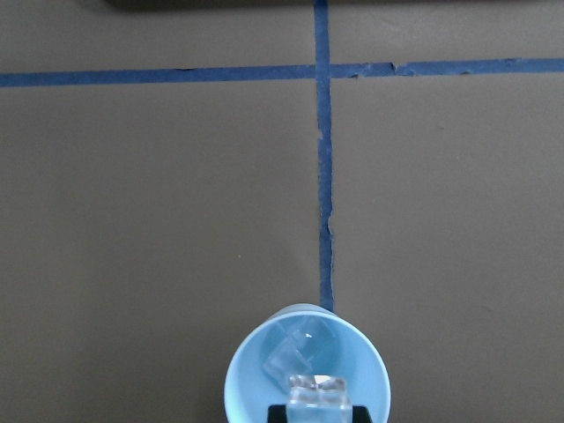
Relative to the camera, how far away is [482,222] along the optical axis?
0.273 meters

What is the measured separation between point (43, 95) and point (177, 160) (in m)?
0.106

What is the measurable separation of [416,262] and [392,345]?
58 millimetres

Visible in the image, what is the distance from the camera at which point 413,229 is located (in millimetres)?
274

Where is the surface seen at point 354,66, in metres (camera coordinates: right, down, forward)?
(0.049, -0.099, 0.280)

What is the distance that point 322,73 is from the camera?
11.05 inches

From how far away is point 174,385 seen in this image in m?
0.273

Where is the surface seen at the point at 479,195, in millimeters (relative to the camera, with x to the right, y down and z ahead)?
(132, -10, 274)

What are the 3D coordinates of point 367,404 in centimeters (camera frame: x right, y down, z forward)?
(4.4, 10.2, 21.3)

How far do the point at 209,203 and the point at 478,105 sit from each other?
19.5 centimetres

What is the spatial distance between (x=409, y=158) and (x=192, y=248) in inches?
6.28

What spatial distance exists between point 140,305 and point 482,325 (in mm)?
229

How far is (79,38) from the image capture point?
0.940ft

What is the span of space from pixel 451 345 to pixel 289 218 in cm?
13.6

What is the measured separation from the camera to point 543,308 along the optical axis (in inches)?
10.60

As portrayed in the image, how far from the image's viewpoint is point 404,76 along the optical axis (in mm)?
279

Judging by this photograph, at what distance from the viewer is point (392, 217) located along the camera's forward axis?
10.82 inches

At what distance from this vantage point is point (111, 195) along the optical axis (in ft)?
0.920
